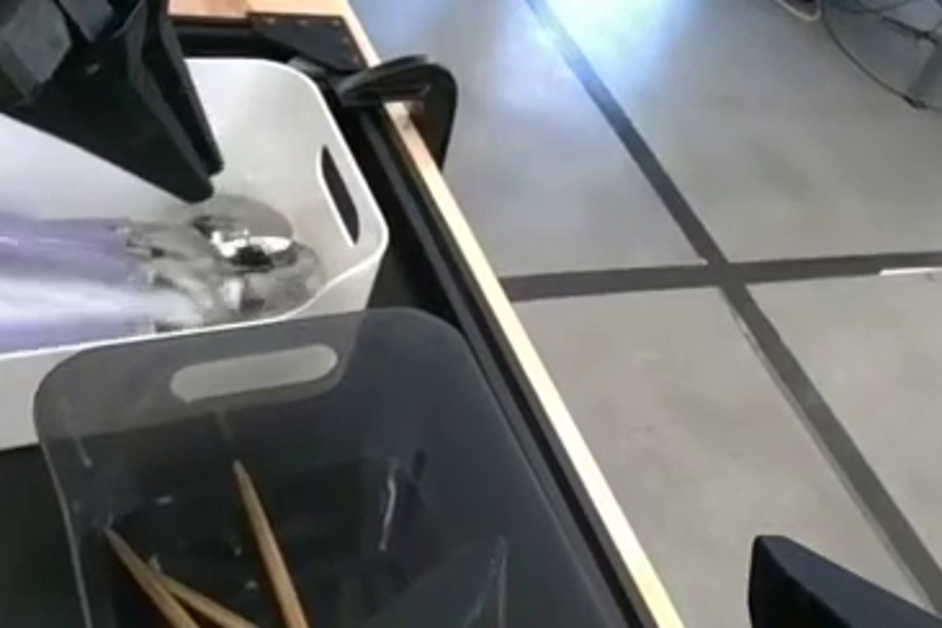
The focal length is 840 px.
axial distance tip to the dark bin seen at 88,443: 162 mm
side shift to align with the dark bin seen at 88,443: left 172 mm
